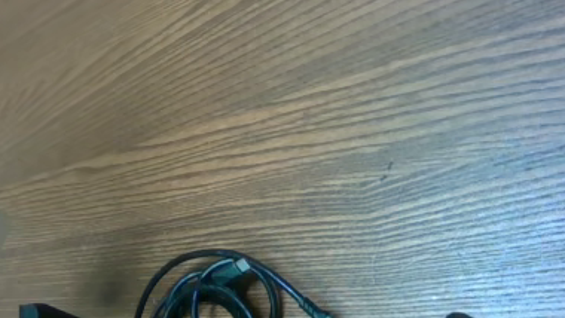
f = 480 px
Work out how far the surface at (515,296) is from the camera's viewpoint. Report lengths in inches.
9.8 inches.
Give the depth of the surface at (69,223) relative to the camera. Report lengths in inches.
16.6 inches.
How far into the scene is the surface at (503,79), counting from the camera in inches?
11.0 inches.
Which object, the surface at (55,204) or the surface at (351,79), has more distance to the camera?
The surface at (55,204).
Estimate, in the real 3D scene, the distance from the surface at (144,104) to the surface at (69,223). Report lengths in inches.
5.2 inches.
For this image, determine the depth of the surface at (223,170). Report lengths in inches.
13.9 inches.
